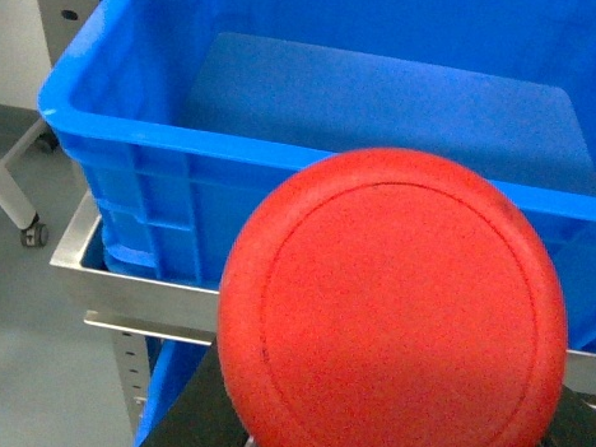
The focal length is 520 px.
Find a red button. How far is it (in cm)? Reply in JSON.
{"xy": [391, 320], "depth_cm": 6.3}
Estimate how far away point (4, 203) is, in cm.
110.8
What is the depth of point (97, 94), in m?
0.281
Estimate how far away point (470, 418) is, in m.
0.060
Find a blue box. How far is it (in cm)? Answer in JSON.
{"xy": [284, 29], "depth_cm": 54.7}
